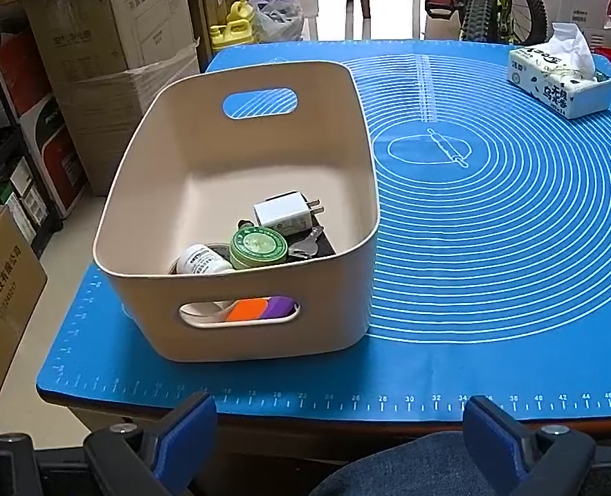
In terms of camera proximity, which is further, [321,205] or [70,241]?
[70,241]

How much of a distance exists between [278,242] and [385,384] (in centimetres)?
15.5

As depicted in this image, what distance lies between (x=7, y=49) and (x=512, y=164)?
1.131 metres

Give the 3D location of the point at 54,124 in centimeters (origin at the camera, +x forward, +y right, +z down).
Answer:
(124.0, -67.5, -33.4)

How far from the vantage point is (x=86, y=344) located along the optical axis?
0.432 meters

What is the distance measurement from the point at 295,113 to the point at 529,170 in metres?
0.272

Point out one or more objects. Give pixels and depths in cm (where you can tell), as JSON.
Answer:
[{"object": "beige plastic bin", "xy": [176, 188], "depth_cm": 54.3}, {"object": "green round tin", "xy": [259, 248], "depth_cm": 43.8}, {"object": "tissue box", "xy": [560, 81], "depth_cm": 59.8}, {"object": "blue mat", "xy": [515, 243], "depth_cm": 46.4}, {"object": "white charger plug", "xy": [284, 216], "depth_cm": 46.9}, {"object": "denim knee", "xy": [391, 485]}]

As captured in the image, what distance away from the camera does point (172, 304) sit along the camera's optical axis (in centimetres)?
33.6

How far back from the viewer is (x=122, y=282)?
1.052 feet

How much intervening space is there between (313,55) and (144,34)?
0.554 m

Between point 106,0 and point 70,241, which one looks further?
point 70,241

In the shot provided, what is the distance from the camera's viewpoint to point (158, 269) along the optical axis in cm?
46.2

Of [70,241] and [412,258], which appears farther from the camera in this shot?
[70,241]

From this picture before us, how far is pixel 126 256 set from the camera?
0.399m

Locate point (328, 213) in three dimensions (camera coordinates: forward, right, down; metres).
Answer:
(0.516, 0.023, -0.035)

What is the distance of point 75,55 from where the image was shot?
1088mm

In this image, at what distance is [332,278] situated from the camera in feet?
1.057

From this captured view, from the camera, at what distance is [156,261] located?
464 mm
